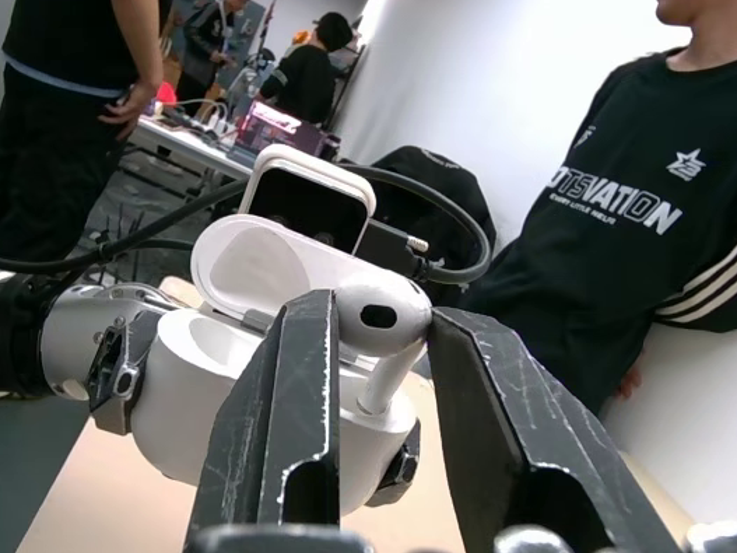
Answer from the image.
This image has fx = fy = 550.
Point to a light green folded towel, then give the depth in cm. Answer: no light green folded towel visible
Does this frame include the earbuds? (Y/N) Answer: Y
